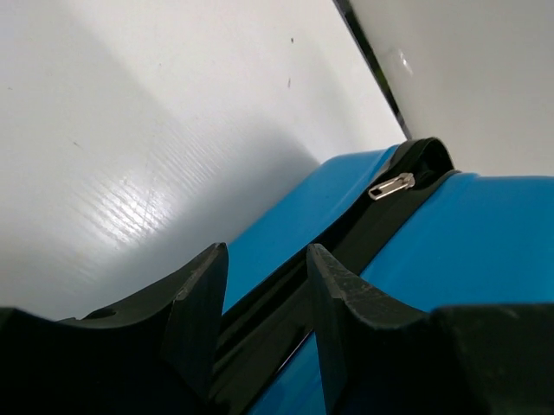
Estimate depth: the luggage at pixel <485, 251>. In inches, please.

approx. 7.0 in

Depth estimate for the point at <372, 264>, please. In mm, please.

approx. 199 mm

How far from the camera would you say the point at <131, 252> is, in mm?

approx. 232 mm

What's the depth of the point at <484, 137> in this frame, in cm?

approx. 51.9 cm

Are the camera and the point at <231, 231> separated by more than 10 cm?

yep

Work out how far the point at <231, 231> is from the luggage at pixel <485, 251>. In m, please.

approx. 0.188 m

